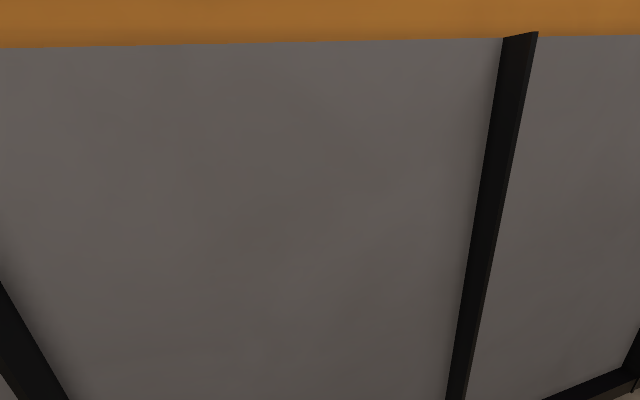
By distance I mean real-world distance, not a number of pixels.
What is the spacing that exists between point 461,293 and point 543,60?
531 mm

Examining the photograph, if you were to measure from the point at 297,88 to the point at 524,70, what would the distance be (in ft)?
1.244

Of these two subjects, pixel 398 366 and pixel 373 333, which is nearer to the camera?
pixel 373 333

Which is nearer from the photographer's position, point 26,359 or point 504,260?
point 26,359

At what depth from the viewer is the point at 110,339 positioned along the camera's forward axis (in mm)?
488

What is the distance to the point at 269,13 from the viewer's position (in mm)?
447

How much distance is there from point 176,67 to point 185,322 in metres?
0.429

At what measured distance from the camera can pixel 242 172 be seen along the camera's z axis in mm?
451

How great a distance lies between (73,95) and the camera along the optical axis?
0.359 meters

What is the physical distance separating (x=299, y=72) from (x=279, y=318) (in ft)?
1.512

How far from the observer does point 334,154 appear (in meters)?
0.484

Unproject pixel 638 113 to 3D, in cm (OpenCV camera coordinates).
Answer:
(74.1, -20.1, 65.5)

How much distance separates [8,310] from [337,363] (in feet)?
1.979

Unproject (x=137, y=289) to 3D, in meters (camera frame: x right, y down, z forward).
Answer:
(-0.305, 0.150, 0.470)

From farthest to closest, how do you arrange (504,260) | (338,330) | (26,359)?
(504,260) > (338,330) > (26,359)

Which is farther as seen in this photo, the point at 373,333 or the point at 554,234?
the point at 554,234

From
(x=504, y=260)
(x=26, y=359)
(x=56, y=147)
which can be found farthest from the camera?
(x=504, y=260)

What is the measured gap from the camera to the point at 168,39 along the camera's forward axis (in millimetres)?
423

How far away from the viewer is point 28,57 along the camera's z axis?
1.101ft

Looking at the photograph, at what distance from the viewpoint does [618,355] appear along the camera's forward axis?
1.084 m

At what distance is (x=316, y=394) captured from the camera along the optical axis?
683 mm

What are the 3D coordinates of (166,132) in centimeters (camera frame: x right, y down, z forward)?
(-22.0, -9.7, 40.3)

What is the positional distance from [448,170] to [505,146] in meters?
0.105
